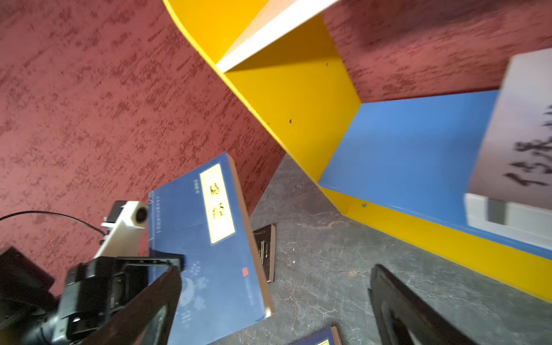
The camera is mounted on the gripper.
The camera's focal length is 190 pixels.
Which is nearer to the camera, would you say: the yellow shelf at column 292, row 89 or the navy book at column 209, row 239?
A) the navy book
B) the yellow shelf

A

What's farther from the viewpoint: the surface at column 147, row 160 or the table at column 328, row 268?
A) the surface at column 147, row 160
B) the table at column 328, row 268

A

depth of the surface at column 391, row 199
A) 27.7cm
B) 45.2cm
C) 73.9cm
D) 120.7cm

A

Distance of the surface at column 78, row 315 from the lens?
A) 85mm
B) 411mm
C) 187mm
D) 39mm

C

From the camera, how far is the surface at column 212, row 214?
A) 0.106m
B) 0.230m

B

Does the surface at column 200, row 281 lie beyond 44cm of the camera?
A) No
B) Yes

A

